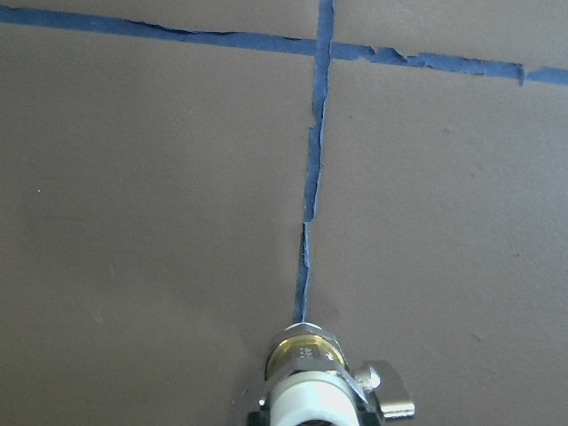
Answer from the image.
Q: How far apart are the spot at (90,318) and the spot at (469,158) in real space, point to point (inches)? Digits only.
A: 9.6
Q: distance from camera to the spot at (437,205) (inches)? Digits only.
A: 9.9
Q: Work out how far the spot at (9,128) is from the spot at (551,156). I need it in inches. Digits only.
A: 12.8
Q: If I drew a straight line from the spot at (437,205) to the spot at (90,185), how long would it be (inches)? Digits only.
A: 8.1
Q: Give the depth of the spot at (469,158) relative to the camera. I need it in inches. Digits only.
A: 10.0
